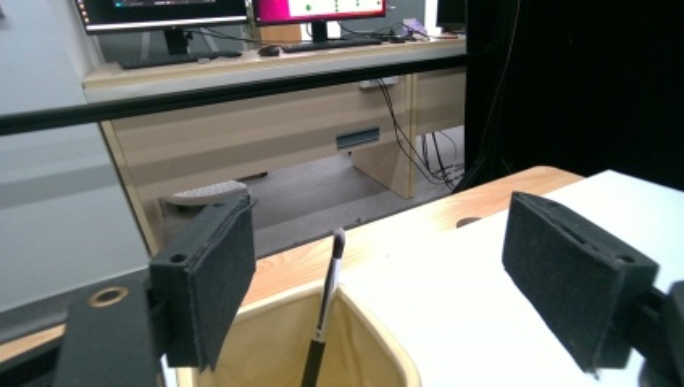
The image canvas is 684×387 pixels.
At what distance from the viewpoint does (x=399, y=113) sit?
1605 millimetres

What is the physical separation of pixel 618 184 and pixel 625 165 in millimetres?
902

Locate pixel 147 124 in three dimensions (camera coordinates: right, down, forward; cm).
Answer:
(-64.7, -22.7, 115.4)

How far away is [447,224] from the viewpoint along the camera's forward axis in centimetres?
46.0

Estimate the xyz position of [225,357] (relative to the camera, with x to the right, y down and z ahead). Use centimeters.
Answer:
(-5.6, 7.8, 16.5)

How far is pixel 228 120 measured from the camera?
1.270 metres

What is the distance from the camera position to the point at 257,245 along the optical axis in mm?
1534

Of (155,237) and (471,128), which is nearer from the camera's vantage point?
(155,237)

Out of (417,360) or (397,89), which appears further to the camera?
(397,89)

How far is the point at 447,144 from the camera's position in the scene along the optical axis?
193.9cm

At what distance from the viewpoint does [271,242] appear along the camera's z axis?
154.4cm

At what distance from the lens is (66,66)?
977mm

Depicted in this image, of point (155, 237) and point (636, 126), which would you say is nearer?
point (636, 126)

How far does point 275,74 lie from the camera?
1.223 metres

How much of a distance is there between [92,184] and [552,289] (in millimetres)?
1347

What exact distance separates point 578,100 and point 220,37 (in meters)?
1.689

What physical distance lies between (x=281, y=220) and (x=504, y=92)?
3.665ft
